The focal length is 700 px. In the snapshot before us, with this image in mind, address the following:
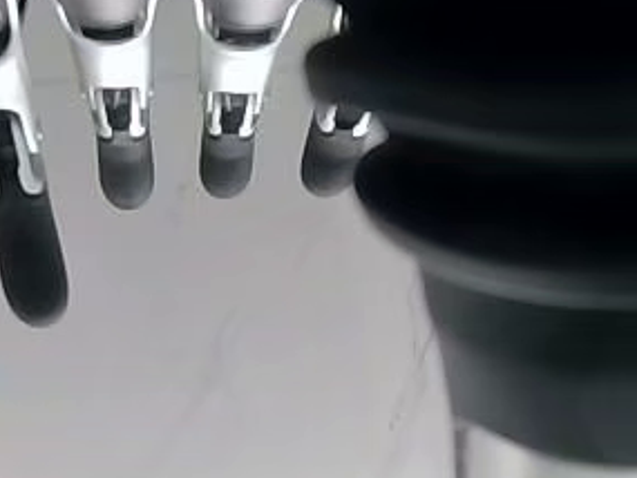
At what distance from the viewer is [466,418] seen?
0.076 metres

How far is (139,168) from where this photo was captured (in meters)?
0.171

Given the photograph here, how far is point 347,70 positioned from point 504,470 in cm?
4.4

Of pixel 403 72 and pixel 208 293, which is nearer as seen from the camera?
pixel 403 72

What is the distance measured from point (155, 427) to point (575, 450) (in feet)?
2.805

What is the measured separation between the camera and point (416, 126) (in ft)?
0.214

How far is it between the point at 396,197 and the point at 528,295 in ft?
0.051

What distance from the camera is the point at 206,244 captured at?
944 millimetres

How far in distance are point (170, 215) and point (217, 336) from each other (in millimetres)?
175

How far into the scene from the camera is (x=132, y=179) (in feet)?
0.566

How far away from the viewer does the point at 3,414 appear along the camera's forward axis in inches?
29.34

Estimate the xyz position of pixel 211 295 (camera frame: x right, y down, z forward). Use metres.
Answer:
(-0.150, 0.077, 0.939)

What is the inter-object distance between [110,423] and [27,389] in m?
0.114

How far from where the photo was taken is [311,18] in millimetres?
1088

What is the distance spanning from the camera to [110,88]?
0.141 m

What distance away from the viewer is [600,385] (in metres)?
0.065

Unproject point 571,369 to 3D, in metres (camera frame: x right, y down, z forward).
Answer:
(0.023, 0.012, 0.066)

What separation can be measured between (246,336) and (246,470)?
7.48 inches

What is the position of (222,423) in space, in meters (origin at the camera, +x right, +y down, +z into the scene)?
(-0.134, 0.252, 0.922)
